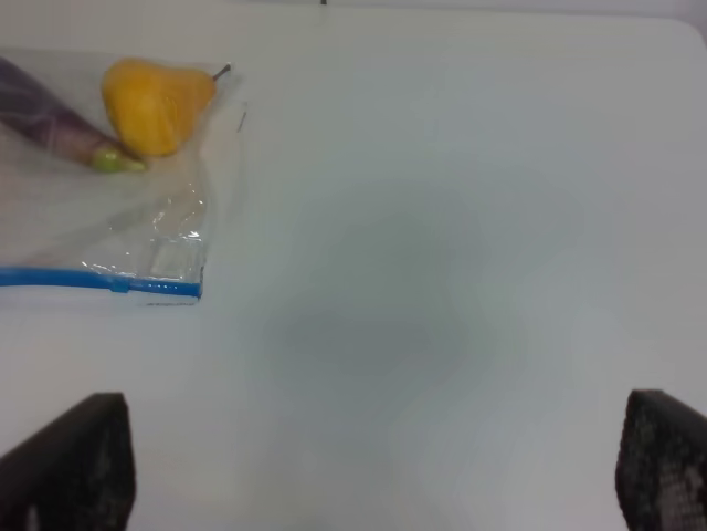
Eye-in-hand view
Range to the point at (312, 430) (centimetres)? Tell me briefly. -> Seen from the camera, the point at (312, 430) lies at a depth of 40.6 centimetres.
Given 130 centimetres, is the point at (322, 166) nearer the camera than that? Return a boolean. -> True
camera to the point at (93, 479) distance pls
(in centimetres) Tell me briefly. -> Looking through the camera, the point at (93, 479) is about 10.5 centimetres away.
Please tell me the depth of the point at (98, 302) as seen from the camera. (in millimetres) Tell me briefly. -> The estimated depth of the point at (98, 302) from the camera is 469 millimetres.
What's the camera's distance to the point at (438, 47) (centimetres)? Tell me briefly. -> In this image, the depth of the point at (438, 47) is roughly 65.8 centimetres.
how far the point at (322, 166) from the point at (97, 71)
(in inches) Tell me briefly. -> The straight-line distance between the point at (322, 166) and the point at (97, 71) is 9.3 inches.
